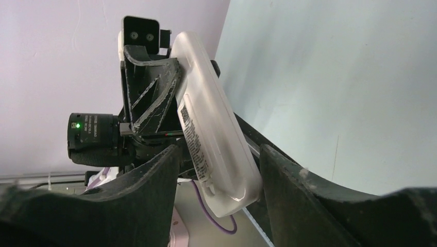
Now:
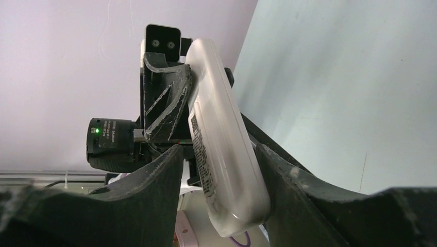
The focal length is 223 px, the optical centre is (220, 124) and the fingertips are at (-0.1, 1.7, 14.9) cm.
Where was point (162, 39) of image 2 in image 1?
[140, 31]
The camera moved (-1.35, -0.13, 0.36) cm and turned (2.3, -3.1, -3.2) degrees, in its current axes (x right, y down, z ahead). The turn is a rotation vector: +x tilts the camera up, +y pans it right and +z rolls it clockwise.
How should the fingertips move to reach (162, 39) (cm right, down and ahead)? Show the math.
In image 1: (140, 31)
Lens distortion: small
With the camera's turn undone = (140, 31) rotated by (-2.3, 3.1, 3.2) degrees = (159, 39)
Shift in x = 159 − 162 = -3 px, too small to triangulate
Depth ≈ 26.2 cm
Right of the camera = (x − centre x) × depth ÷ focal length = (162 − 220) × 26.2 ÷ 223 = -6.8 cm
Down from the camera = (y − centre y) × depth ÷ focal length = (39 − 124) × 26.2 ÷ 223 = -10.0 cm
Offset = (right, down, depth) − fingertips = (-6.8, -10.0, 26.2) − (-0.1, 1.7, 14.9) = (-6.7, -11.7, 11.3) cm
Between the fingers? no
